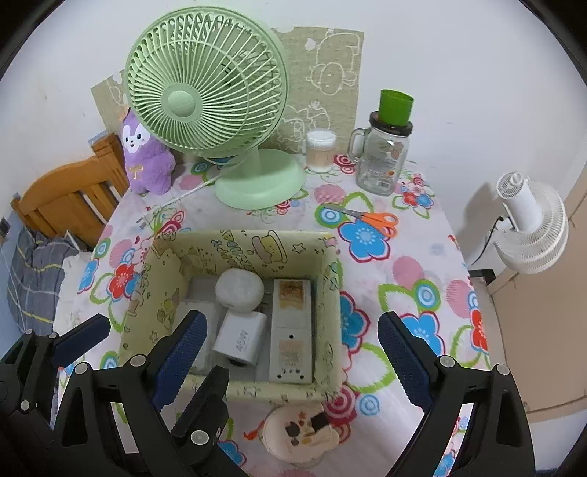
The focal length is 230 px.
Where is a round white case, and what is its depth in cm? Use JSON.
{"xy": [240, 290], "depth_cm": 23.4}
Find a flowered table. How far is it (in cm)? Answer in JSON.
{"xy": [433, 257], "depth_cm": 30.9}
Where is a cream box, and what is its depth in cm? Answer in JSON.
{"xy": [327, 305], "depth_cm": 18.7}
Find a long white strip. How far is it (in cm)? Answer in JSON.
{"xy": [292, 330], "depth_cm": 23.3}
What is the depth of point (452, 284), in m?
0.281
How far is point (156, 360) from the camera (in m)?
0.068
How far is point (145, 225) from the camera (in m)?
0.372
